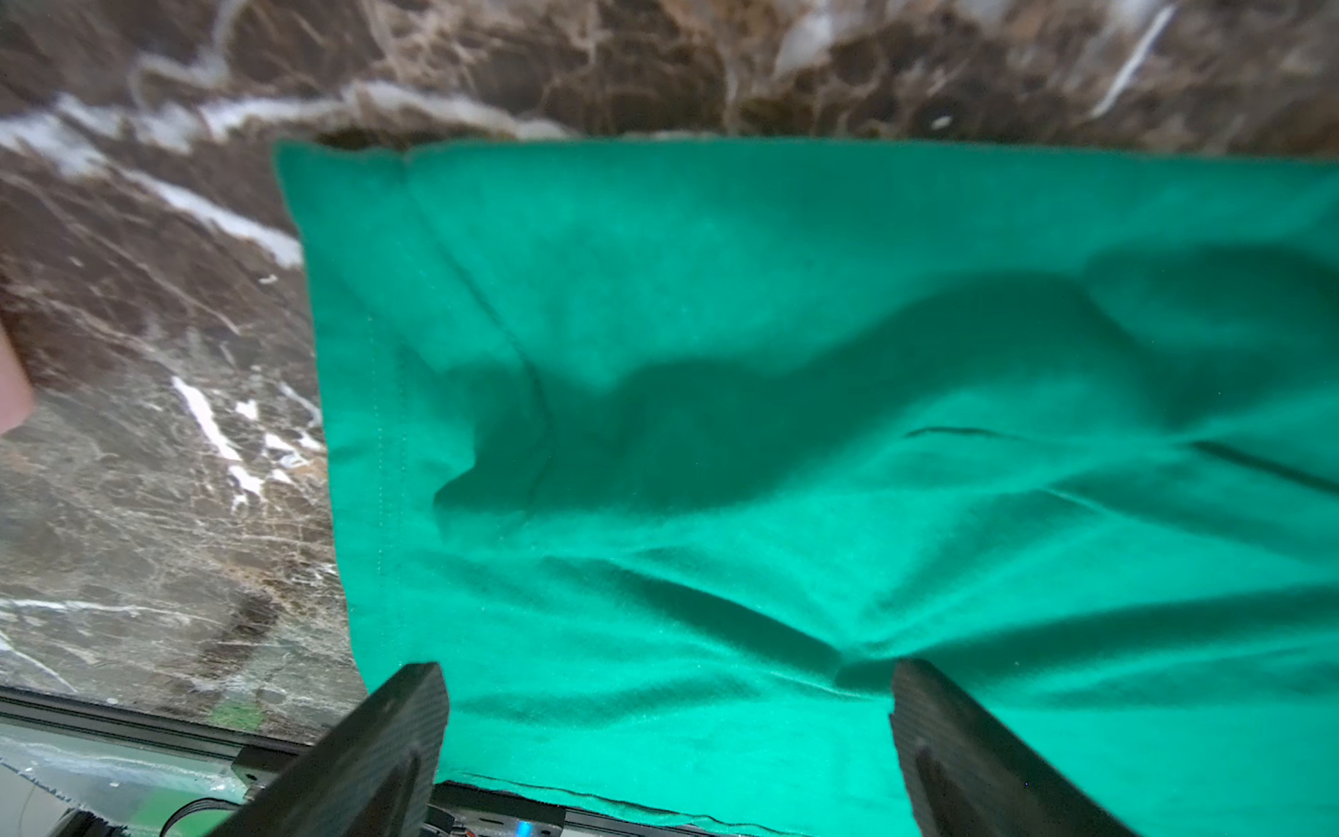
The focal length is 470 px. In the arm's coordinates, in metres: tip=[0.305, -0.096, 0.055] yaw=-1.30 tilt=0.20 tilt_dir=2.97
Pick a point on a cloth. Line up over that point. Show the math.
Cloth: at (769, 416)
Spot straight below the gripper: (676, 540)
Offset right in the image ≈ 0.020 m
Offset up in the image ≈ 0.038 m
Image right, in the arm's axes = (cos(yaw), sin(yaw)) = (cos(-1.30), sin(-1.30)) = (0.267, -0.964)
Image up, in the arm's axes = (-sin(yaw), cos(yaw)) = (0.964, 0.267)
Move = offset right × image right + offset up × image up = 0.020 × (0.267, -0.964) + 0.038 × (0.964, 0.267) = (0.042, -0.009) m
Goal = tip + move = (0.305, -0.096) + (0.042, -0.009) = (0.347, -0.105) m
Distance to move = √(0.042² + (-0.009)²) = 0.043 m
Lined up before the move (within 0.02 m)? 0.043 ≥ 0.02, so no
